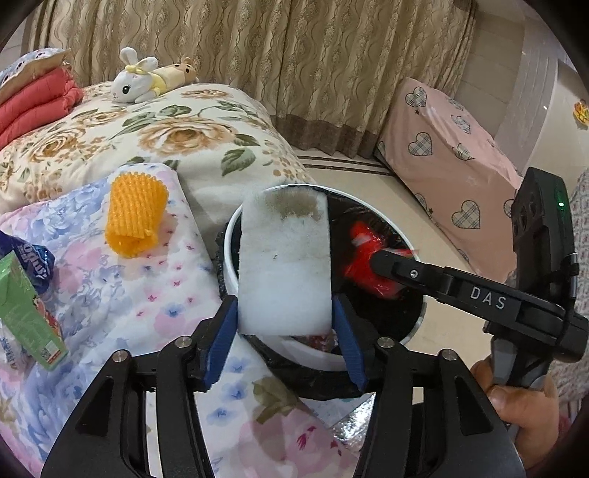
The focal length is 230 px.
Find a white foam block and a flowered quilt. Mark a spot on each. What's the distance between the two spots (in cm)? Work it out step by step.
White foam block: pixel (285, 263), depth ≈ 11.1 cm
Flowered quilt: pixel (109, 302), depth ≈ 15.1 cm
Gap in the image plane ≈ 15.9 cm
Depth gap = 15.1 - 11.1 = 4.0 cm
Distance = √(gap in the image plane² + depth gap²) = √(15.9² + 4.0²) = 16.4 cm
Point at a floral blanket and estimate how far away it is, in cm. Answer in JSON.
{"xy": [211, 133], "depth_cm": 37.0}
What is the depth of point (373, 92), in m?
1.294
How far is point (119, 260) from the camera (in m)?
0.183
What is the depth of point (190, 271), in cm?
19.5
